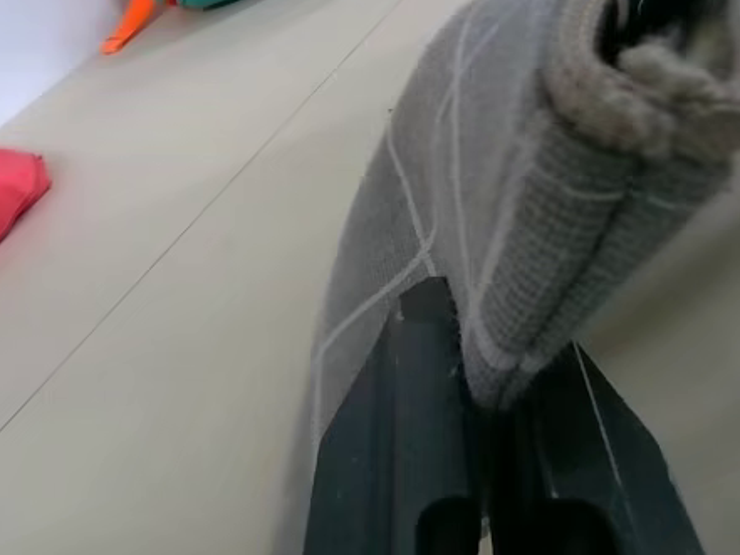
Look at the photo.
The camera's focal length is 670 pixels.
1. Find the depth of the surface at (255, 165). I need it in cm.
Maybe 35.0 cm.
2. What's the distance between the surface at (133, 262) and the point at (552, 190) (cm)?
Approximately 30.7 cm.
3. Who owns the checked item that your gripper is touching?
I can't tell who owns it from a photo.
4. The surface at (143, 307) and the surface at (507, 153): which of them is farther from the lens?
The surface at (143, 307), it's more distant.
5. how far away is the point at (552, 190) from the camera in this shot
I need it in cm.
It's about 5.6 cm away.
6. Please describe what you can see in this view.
My dark gripper fingers are at a piece of grey fabric with a pattern of pale lines, over a light-coloured surface with a thin dark seam running across it. Toward the left there is something red, and near the top are parts of orange and green items.
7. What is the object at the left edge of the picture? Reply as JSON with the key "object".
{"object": "a red item, only partly in view"}
